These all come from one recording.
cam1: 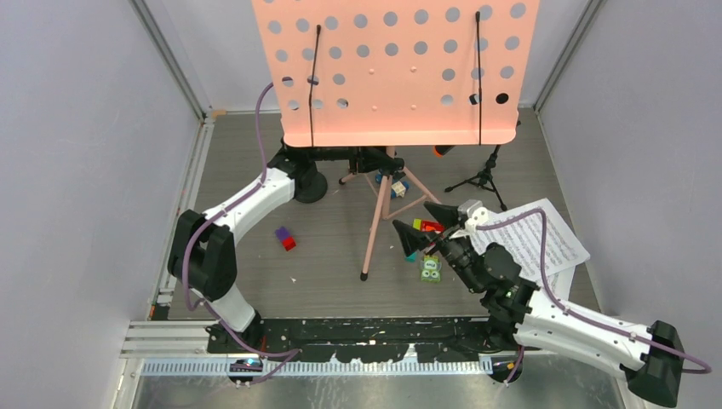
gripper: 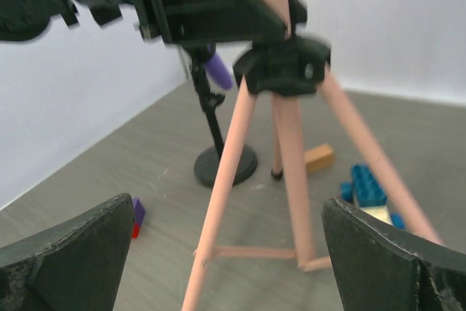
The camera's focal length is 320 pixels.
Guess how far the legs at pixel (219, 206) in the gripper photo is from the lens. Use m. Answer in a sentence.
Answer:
Relative to the camera, the legs at pixel (219, 206) in the gripper photo sits at a depth of 0.253m.
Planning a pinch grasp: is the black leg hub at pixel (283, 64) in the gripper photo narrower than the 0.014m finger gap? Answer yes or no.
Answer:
no
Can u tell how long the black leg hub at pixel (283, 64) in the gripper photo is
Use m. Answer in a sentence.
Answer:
The longest measurement of the black leg hub at pixel (283, 64) in the gripper photo is around 0.058m.
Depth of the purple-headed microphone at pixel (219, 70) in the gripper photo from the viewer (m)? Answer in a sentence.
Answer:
The camera depth at the purple-headed microphone at pixel (219, 70) in the gripper photo is 0.509m.
